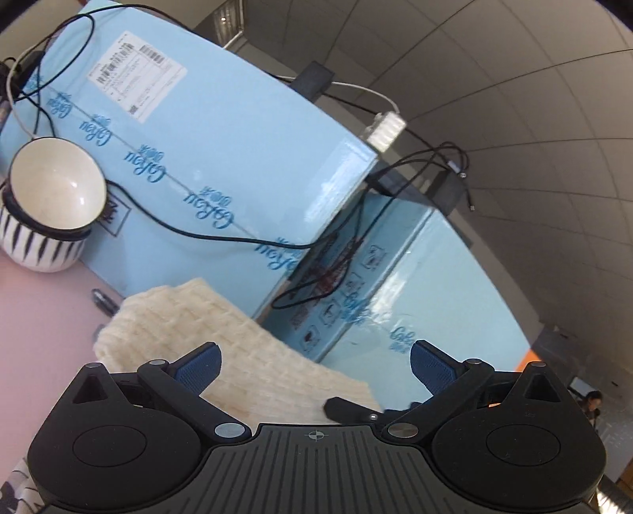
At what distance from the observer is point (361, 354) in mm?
319

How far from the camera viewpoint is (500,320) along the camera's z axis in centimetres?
40.6

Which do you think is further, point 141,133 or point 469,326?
point 469,326

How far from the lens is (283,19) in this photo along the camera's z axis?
2.321 m

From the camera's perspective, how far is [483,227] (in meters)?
3.962

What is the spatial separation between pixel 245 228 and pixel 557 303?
5390 millimetres

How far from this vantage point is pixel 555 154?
65.09 inches

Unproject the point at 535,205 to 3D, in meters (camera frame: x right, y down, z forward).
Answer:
(2.291, -0.709, 2.455)

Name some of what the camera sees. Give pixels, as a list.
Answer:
- striped bowl [52, 205]

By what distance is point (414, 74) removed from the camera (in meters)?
2.126

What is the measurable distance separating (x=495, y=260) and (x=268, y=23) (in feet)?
16.098

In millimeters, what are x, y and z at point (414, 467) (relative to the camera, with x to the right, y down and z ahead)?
(19, 39, 48)

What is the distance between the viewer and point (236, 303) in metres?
0.279

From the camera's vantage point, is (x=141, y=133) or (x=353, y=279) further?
(x=353, y=279)

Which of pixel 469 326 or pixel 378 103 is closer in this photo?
pixel 469 326

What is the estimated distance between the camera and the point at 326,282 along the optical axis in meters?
0.362

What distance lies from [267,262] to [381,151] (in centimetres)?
19.7

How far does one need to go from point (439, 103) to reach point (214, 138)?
109.33 inches
